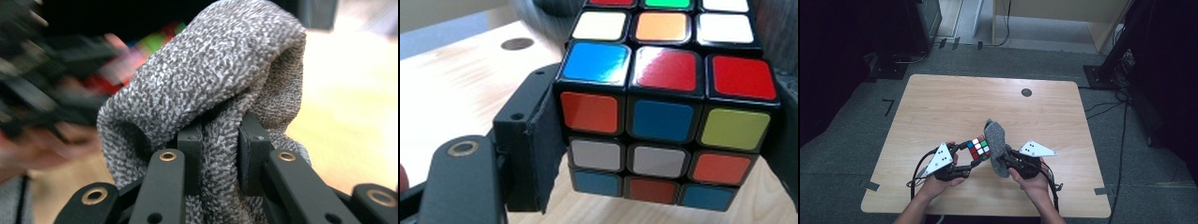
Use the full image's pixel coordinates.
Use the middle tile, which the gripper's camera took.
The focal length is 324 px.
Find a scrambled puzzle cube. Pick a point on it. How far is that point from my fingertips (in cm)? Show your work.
Where the fingertips would meet: pixel (654, 102), depth ~ 11.4 cm
Scrambled puzzle cube: pixel (666, 97), depth ~ 8.4 cm
Ahead = object depth - fingertip depth = 8.4 - 11.4 = -3.0 cm
Right of the fingertips ~ 0.1 cm
Down from the fingertips ~ -0.3 cm
Total distance = sqrt(ahead**2 + right**2 + down**2) = sqrt((-3.0)**2 + 0.1**2 + (-0.3)**2) = 3.0 cm
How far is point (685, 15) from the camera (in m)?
0.108
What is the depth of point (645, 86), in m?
0.085
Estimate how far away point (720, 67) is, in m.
0.090
